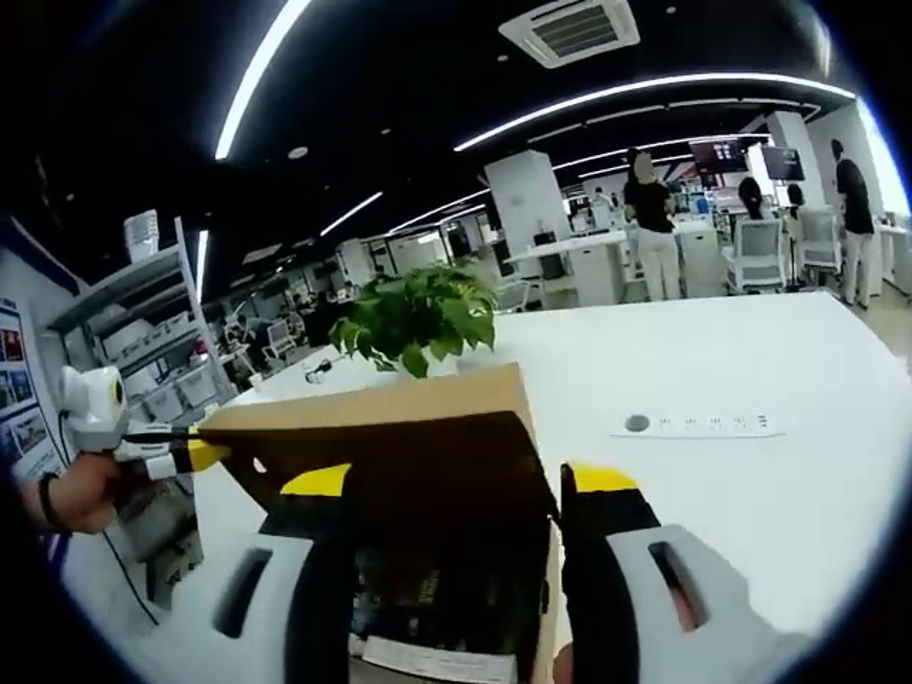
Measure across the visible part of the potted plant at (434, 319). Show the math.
True span ~ 36.8 cm
Opposite edges: (333, 344), (494, 305)
Apparent span = sqrt((494 - 333)**2 + (344 - 305)**2) = 166 px
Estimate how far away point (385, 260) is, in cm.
541.5
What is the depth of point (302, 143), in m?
2.532
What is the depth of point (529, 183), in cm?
498.2
